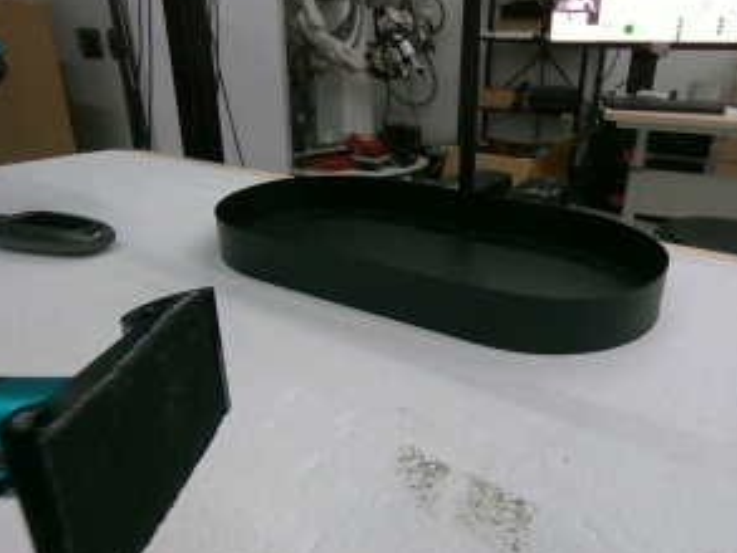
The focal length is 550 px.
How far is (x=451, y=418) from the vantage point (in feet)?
0.686

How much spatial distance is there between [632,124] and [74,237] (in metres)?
1.296

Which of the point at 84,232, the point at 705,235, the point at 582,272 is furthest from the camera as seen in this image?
the point at 705,235

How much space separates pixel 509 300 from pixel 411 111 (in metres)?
3.578

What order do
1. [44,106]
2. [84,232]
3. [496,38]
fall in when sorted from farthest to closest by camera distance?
[496,38], [44,106], [84,232]

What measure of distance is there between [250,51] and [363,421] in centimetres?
275.3

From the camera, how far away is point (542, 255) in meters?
0.370

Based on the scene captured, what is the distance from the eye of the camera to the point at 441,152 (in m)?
3.571

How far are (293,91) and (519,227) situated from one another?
3.255 m

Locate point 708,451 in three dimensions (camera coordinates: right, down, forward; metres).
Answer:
(0.124, 0.064, 0.185)

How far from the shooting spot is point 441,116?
140.27 inches

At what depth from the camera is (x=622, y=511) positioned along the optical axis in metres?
0.162

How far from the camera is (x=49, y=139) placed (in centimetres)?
219.3

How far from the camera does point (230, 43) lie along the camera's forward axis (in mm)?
2596

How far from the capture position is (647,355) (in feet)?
0.809

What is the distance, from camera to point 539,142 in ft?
10.764

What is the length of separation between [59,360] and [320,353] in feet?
0.381

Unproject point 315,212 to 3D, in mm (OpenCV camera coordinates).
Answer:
(-42, -52, 456)

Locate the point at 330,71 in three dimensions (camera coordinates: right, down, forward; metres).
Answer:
(-0.216, -1.227, 3.328)

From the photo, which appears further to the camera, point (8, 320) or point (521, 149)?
point (521, 149)

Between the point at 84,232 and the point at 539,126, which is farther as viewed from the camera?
the point at 539,126

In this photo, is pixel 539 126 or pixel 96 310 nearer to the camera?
pixel 96 310

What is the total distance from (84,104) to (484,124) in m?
2.165
